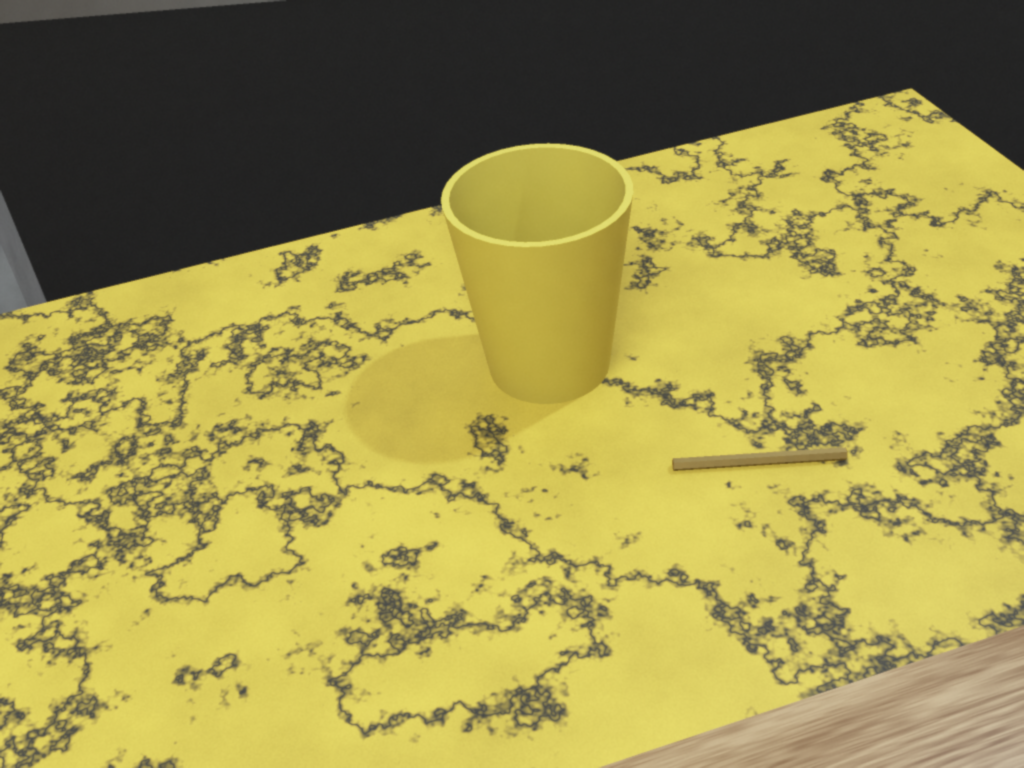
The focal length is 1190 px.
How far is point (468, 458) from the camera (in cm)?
48.2
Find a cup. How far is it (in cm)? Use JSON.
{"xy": [545, 284], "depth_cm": 45.2}
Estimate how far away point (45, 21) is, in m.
3.245
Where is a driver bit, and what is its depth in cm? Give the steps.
Position in the image: (759, 459)
Endpoints: (672, 464), (847, 453)
Apparent size = √((847 - 672)² + (464 - 453)²) = 175 px
Physical size ≈ 6.8 cm
Distance from the camera = focal length · physical size / apparent size = 1190 · 6.8 / 175 = 46.2 cm
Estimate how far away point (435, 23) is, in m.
3.038
